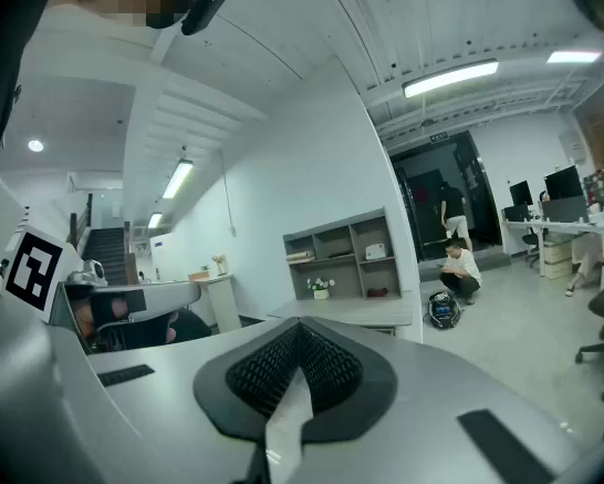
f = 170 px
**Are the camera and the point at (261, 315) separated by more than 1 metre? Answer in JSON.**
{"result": true}

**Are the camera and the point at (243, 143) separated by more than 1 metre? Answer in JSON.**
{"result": true}

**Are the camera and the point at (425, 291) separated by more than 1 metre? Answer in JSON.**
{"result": true}

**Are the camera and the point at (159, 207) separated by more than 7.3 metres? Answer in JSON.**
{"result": false}

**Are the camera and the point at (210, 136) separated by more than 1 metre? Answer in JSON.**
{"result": true}

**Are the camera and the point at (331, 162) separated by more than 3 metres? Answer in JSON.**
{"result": false}

